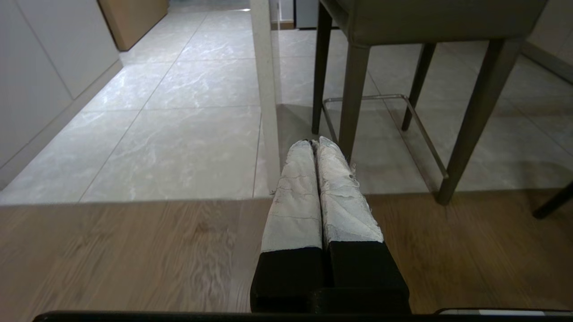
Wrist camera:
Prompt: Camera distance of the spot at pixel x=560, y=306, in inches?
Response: about 28.4 in

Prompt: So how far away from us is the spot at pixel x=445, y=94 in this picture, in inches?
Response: about 60.3 in

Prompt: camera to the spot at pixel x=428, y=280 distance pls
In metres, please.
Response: about 0.794 m

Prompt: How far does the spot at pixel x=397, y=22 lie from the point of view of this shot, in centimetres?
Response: about 57.6 cm

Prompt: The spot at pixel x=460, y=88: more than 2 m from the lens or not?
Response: nope

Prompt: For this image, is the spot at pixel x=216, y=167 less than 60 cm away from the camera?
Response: nope

